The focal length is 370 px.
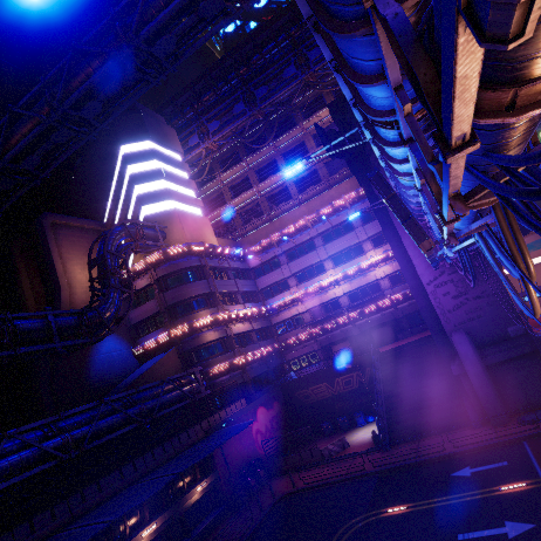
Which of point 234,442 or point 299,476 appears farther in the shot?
point 234,442

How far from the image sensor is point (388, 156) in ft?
37.8

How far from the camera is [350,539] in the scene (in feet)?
59.1

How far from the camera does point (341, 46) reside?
6.64m

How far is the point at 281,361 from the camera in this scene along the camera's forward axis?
44.4 meters

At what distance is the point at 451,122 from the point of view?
329cm

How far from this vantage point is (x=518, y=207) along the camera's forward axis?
5107 mm

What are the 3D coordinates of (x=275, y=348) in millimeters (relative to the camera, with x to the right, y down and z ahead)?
(668, 9076, 43449)

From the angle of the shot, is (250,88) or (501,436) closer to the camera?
(501,436)

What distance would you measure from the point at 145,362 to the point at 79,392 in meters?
7.36

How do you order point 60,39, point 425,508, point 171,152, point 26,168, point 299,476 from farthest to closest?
point 60,39, point 171,152, point 299,476, point 26,168, point 425,508

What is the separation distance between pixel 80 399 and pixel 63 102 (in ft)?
77.0

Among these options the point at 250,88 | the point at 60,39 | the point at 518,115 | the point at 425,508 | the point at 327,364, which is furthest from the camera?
the point at 60,39

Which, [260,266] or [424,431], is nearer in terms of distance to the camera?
[424,431]

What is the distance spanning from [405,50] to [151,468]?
25.6 metres

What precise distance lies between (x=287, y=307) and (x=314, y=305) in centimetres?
368

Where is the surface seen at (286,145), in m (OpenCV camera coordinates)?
(2.35, -17.98, 54.35)

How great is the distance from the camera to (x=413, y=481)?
69.2 ft

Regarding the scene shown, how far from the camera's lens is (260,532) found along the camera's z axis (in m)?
22.6

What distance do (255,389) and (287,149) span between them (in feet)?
113

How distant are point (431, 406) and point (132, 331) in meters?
28.9

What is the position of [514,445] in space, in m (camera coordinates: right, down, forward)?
(13.69, 9.80, 20.54)

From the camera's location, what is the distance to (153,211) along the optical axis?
40.3 metres
